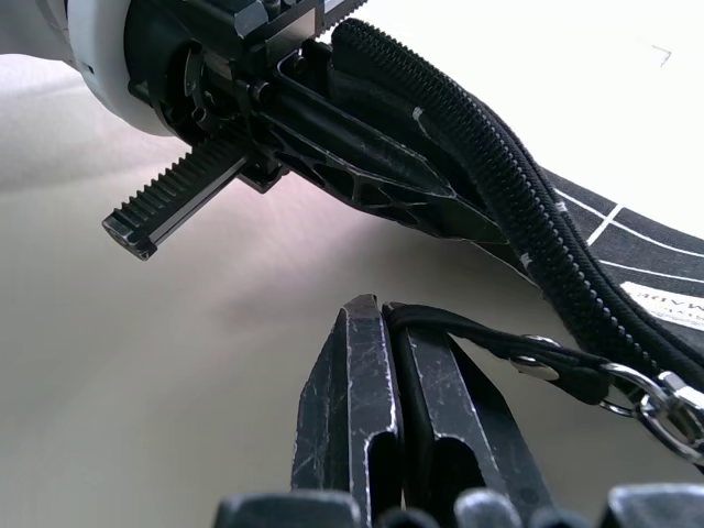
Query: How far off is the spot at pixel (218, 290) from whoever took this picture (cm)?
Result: Maybe 15.4 centimeters.
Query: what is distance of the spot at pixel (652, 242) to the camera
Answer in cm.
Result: 14.1 centimeters or so.
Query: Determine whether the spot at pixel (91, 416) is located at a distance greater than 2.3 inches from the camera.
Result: Yep.
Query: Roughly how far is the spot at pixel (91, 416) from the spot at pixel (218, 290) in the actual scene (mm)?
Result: It's about 56 millimeters.
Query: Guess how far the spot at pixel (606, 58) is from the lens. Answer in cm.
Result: 22.5 centimeters, roughly.
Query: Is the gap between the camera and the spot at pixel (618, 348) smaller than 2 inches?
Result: Nope.
